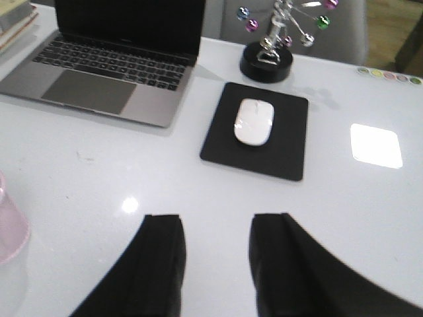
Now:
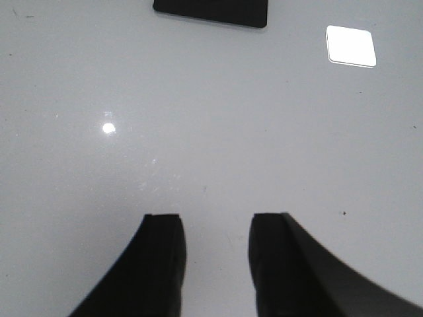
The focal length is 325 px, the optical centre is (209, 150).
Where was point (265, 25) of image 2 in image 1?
[301, 179]
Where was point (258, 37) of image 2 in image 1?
[294, 191]
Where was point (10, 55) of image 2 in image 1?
[67, 197]
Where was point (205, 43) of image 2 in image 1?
[245, 195]
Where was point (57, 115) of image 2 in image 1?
[101, 267]
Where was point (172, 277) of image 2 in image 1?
on the gripper
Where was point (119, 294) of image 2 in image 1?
on the gripper
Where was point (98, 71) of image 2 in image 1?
hidden
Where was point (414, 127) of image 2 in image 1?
out of view
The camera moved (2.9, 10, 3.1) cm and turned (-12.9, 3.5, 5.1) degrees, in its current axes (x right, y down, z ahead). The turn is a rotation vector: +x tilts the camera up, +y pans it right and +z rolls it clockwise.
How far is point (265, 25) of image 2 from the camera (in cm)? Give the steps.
Match in image 1: (301, 179)
Lens distortion: small
Without the rotation = (301, 179) rotated by (12.9, -3.5, -5.1) degrees = (279, 98)
Parallax in y = 98 - 25 = 73 px
Pixels from centre = 98 - 150 = -52 px
Depth = (focal length · move down - pixels from centre · move ahead) / parallax = (325 · 10 - (-52) · 3.1) / 73 = (3250 - (-161.2)) / 73 = 3411.2 / 73 = 46.7 cm
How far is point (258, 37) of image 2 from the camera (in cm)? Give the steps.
Match in image 1: (294, 191)
Lens distortion: small
Without the rotation = (294, 191) rotated by (12.9, -3.5, -5.1) degrees = (273, 111)
Parallax in y = 111 - 37 = 74 px
Pixels from centre = 111 - 150 = -39 px
Depth = (focal length · move down - pixels from centre · move ahead) / parallax = (325 · 10 - (-39) · 3.1) / 74 = (3250 - (-120.9)) / 74 = 3370.9 / 74 = 45.6 cm
